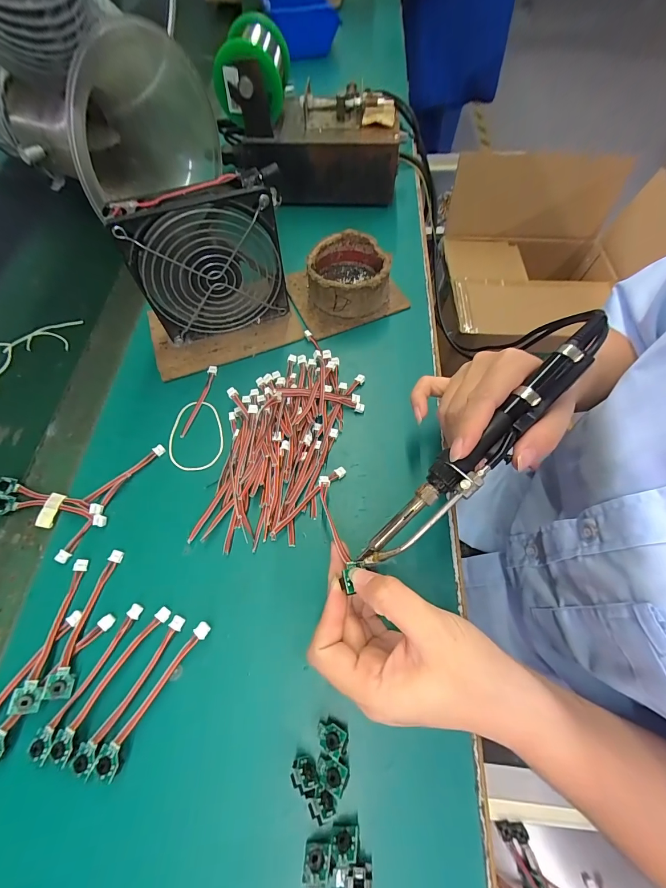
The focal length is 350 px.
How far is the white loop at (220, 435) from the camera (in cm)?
30.1
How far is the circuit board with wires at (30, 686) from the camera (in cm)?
22.8
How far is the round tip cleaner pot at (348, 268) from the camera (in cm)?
35.8
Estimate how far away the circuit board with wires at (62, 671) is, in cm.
23.4
